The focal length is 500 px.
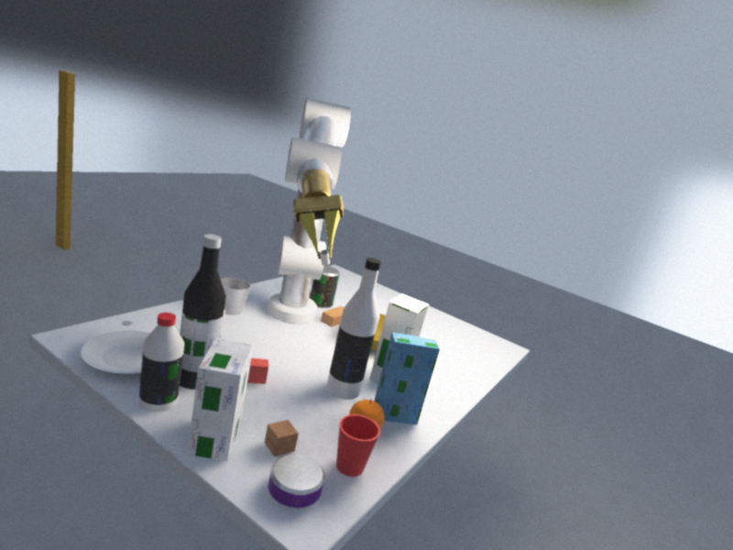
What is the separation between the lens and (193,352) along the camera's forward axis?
3.113 feet

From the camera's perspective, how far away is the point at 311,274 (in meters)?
1.319

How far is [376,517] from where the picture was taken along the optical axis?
1743 millimetres

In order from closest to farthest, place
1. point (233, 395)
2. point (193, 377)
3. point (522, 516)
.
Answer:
point (233, 395), point (193, 377), point (522, 516)

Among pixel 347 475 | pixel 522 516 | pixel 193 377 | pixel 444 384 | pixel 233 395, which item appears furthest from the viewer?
pixel 522 516

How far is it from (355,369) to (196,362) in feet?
1.029

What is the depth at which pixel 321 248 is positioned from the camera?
1313 mm

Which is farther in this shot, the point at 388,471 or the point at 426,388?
the point at 426,388

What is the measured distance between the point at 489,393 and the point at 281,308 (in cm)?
57.4

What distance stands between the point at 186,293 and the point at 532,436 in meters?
2.026

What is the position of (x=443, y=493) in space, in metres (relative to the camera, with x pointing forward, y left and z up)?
(1.927, -0.297, -0.837)

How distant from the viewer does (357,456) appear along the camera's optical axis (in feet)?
2.715

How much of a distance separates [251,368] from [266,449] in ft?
0.675

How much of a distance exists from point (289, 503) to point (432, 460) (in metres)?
1.468

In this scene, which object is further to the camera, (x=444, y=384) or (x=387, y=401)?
(x=444, y=384)

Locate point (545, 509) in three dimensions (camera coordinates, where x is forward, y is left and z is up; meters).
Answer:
(1.971, -0.702, -0.917)

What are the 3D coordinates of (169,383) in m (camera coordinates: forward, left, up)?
(0.884, 0.345, -0.191)

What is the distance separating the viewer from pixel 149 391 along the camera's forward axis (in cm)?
87.8

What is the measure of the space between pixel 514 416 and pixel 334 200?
1942 mm

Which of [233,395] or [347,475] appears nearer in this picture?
[233,395]

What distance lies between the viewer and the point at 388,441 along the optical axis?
0.960 metres

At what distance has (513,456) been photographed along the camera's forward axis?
7.384ft

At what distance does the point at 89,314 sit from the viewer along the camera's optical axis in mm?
2586
